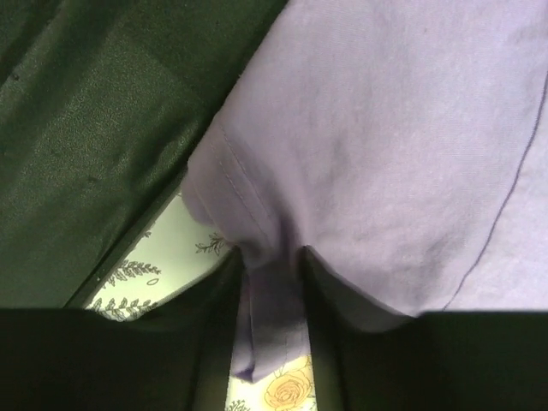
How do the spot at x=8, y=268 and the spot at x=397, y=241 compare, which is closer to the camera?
That's the spot at x=8, y=268.

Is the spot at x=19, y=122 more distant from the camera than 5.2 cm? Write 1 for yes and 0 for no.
1

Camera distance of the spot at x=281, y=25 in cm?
12.8 cm, roughly.

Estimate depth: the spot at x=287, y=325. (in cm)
Roughly 15.5 cm from the viewpoint.

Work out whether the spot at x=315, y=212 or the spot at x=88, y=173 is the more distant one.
Farther: the spot at x=315, y=212

